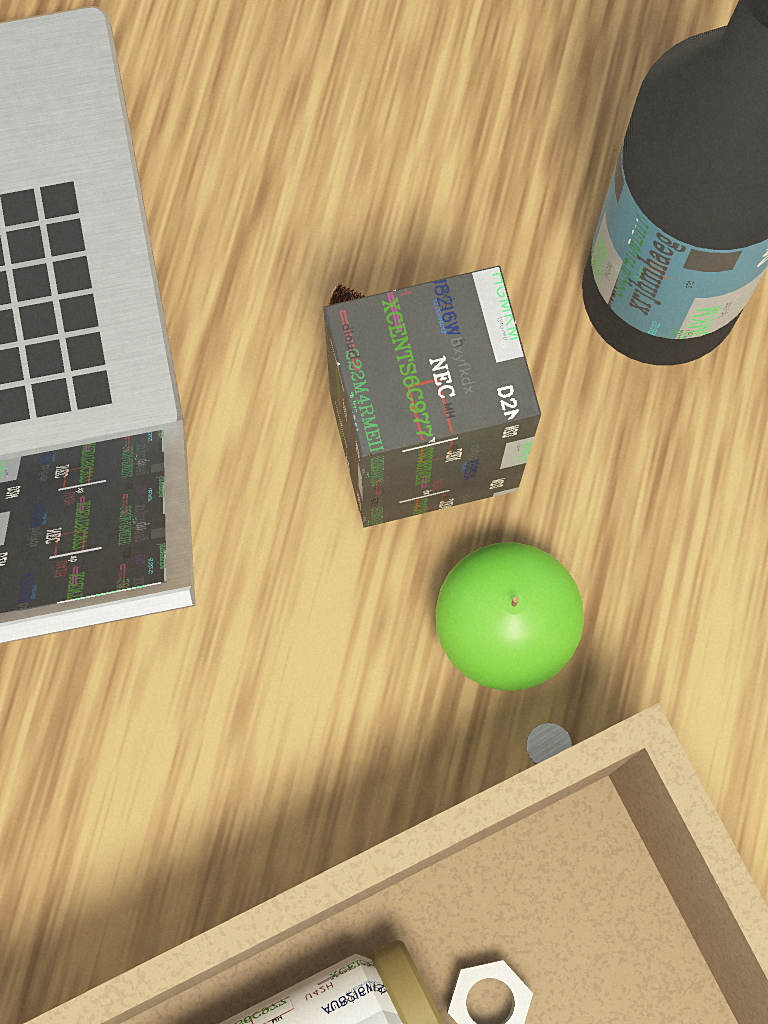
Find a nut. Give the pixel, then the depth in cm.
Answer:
(497, 973), 80.8 cm

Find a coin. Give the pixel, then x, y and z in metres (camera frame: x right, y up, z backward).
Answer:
[547, 741], at (0.073, -0.102, -0.848)

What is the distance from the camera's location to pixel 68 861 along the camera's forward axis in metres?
0.837

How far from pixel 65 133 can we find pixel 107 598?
1.000ft

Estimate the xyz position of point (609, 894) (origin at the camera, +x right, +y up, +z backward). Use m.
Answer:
(0.099, -0.168, -0.832)

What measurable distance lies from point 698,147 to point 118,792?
0.379m

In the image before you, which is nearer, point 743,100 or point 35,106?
point 743,100

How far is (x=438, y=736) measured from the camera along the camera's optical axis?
33.49 inches

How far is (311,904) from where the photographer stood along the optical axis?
716 millimetres

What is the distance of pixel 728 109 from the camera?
2.204 feet

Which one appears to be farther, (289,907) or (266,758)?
(266,758)

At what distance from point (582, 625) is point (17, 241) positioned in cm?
31.9

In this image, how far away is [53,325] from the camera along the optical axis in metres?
0.880

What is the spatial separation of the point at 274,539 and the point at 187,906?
0.169 metres

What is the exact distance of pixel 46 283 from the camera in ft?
2.902

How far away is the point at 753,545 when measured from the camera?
2.858ft

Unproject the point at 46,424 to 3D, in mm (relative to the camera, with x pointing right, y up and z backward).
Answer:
(-155, 40, -870)

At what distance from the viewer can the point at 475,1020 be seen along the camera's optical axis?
2.690ft

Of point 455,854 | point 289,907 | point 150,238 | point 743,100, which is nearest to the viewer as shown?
point 743,100
